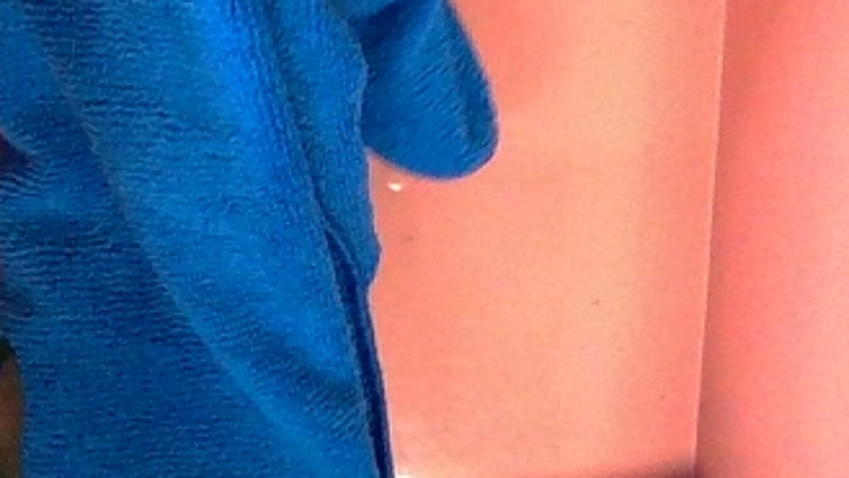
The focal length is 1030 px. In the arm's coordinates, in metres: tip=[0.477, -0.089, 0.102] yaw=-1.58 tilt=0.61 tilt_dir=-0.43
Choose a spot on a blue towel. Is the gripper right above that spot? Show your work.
Blue towel: pixel (179, 161)
Where the gripper would land: (223, 260)
Gap right in the image: about -0.010 m
Gap up in the image: about 0.022 m
Image right, in the arm's axes = (cos(yaw), sin(yaw)) = (cos(-1.58), sin(-1.58)) = (-0.009, -1.000)
Image up, in the arm's axes = (-sin(yaw), cos(yaw)) = (1.000, -0.009)
Move = gap right * image right + gap up * image up = -0.010 * (-0.009, -1.000) + 0.022 * (1.000, -0.009) = (0.022, 0.010) m
New position = tip + move = (0.477, -0.089) + (0.022, 0.010) = (0.499, -0.079) m
Length of the move = sqrt(0.022^2 + 0.010^2) = 0.024 m
Lined up (within 0.02 m)? 0.024 >= 0.02, so no
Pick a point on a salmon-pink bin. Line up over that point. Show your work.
Salmon-pink bin: pixel (847, 29)
Where the gripper would land: (223, 260)
Gap right in the image: about 0.177 m
Gap up in the image: about 0.063 m
Image right, in the arm's axes = (cos(yaw), sin(yaw)) = (cos(-1.58), sin(-1.58)) = (-0.009, -1.000)
Image up, in the arm's axes = (-sin(yaw), cos(yaw)) = (1.000, -0.009)
Move = gap right * image right + gap up * image up = 0.177 * (-0.009, -1.000) + 0.063 * (1.000, -0.009) = (0.061, -0.178) m
New position = tip + move = (0.477, -0.089) + (0.061, -0.178) = (0.538, -0.267) m
Length of the move = sqrt(0.061^2 + (-0.178)^2) = 0.188 m
Lined up to begin with (within 0.02 m)? 0.188 >= 0.02, so no
